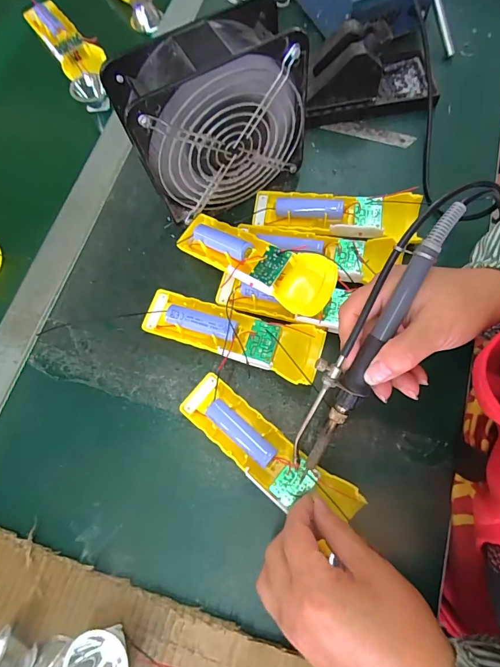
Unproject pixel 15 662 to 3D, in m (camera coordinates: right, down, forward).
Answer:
(-0.161, 0.226, 0.273)

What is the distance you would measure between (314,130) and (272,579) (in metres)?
0.42

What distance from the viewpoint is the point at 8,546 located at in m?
0.31

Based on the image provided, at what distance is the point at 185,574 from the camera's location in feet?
0.99

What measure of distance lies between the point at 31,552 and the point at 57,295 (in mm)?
222

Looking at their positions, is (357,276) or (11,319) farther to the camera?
(11,319)

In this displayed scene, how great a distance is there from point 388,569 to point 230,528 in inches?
5.16

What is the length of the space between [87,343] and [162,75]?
23.6cm

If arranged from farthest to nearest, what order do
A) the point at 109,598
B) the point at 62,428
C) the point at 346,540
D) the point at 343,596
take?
the point at 62,428 > the point at 109,598 > the point at 346,540 > the point at 343,596

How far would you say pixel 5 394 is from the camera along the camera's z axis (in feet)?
1.16

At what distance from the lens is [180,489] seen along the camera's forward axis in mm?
321

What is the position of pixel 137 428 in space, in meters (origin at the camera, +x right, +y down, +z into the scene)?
(-0.098, 0.083, 0.337)

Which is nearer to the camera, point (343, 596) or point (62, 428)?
point (343, 596)

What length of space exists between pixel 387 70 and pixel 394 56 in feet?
0.05

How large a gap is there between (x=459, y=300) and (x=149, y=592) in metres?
0.31

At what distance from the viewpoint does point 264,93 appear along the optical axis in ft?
0.92

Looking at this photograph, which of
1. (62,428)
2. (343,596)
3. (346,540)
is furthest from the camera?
(62,428)

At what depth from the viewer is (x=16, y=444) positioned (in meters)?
0.34

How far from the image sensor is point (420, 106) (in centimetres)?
40.8

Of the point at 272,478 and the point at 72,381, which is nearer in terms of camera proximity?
the point at 272,478

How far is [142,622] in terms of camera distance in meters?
0.29

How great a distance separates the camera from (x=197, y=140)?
290 millimetres

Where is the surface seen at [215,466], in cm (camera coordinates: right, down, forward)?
(-2.9, 11.2, 32.1)
